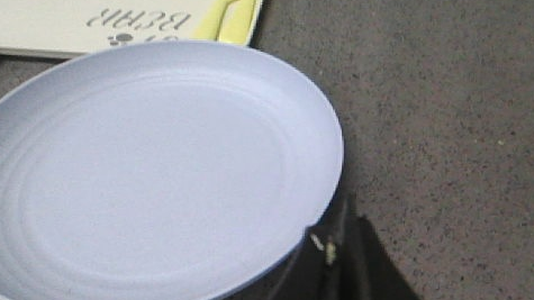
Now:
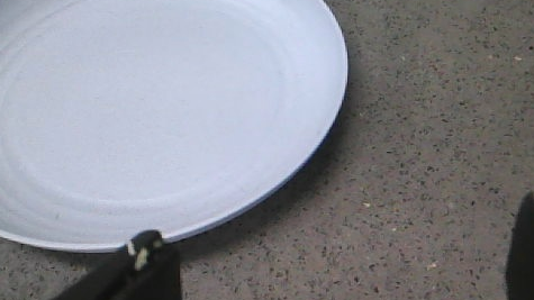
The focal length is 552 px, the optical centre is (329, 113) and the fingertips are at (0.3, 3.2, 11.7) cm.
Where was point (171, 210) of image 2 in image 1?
[177, 285]
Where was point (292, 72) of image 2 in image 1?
[292, 155]
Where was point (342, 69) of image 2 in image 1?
[338, 152]
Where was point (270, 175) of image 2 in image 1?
[270, 252]
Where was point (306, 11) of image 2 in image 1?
[305, 100]
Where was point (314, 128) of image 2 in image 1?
[312, 207]
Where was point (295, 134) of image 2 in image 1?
[294, 212]
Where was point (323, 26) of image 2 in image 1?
[321, 113]
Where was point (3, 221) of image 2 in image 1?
[20, 296]
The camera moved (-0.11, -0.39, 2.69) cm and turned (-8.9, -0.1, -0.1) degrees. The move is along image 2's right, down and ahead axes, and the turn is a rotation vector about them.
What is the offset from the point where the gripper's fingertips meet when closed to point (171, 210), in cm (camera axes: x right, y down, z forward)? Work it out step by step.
Match in image 1: (177, 285)
Lens distortion: small
With the camera's turn undone = (177, 285) rotated by (8.9, 0.1, 0.1) degrees = (183, 194)
Disparity in y = 194 - 210 = -16 px
Pixels from centre = 194 - 113 = 81 px
Depth = (focal length * move down - pixels from centre * move ahead) / disparity = (552 * (-0.39) - 81 * 2.69) / (-16) = (-215.28 - 217.89) / (-16) = -433.17 / (-16) = 27.1 cm
Right of the camera = (x - centre x) * depth / focal length = (171 - 329) * 27.1 / 552 = -7.8 cm
Down from the camera = (y - centre y) * depth / focal length = (210 - 113) * 27.1 / 552 = 4.8 cm
From the fingertips = (right, down, depth) - fingertips = (-7.8, 4.8, 27.1) - (0.3, 3.2, 11.7) = (-8.1, 1.6, 15.4) cm
Would closing now pinch that exact spot? no
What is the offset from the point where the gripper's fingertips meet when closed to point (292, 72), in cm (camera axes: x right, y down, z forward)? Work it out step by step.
Match in image 1: (292, 155)
Lens distortion: small
With the camera's turn undone = (292, 155) rotated by (8.9, 0.1, 0.1) degrees = (293, 69)
Disparity in y = 69 - 72 = -3 px, too small to triangulate
Depth ≈ 33.0 cm
Right of the camera = (x - centre x) * depth / focal length = (292 - 329) * 33.0 / 552 = -2.2 cm
Down from the camera = (y - centre y) * depth / focal length = (72 - 113) * 33.0 / 552 = -2.5 cm
From the fingertips = (right, down, depth) - fingertips = (-2.2, -2.5, 33.0) - (0.3, 3.2, 11.7) = (-2.5, -5.7, 21.3) cm
Would closing now pinch that exact spot? no
